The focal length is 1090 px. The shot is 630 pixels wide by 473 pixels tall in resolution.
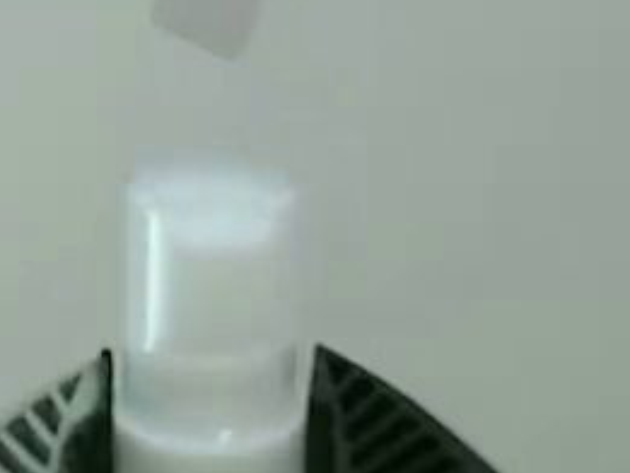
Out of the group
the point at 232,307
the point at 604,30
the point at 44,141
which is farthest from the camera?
the point at 604,30

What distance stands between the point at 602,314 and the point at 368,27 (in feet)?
0.890

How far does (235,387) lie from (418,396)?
1.877ft

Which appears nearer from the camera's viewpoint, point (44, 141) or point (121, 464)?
point (121, 464)

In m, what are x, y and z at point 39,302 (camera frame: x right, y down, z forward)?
(-0.141, 0.034, 0.552)

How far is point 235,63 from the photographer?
1.837 feet

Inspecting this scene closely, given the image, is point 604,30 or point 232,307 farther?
point 604,30

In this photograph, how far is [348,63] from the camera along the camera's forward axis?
58.9 centimetres

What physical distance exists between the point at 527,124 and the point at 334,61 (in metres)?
0.139

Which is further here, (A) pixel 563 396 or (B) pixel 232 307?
(A) pixel 563 396

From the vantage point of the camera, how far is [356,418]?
11.8 centimetres

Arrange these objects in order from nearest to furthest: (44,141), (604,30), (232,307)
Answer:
(232,307) < (44,141) < (604,30)

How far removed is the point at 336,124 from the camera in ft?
1.963

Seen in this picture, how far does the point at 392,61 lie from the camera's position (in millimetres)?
601

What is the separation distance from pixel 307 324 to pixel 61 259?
0.153m

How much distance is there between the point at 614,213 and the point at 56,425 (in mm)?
637

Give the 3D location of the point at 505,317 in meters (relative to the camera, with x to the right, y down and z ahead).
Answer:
(0.119, 0.051, 0.696)

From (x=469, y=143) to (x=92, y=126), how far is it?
0.228 meters

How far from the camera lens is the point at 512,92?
0.643 metres

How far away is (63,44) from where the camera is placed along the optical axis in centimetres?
51.7

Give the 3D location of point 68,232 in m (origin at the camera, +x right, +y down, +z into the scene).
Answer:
(-0.126, -0.002, 0.548)

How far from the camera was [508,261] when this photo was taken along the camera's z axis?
2.245 feet

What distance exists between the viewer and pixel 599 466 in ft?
2.534
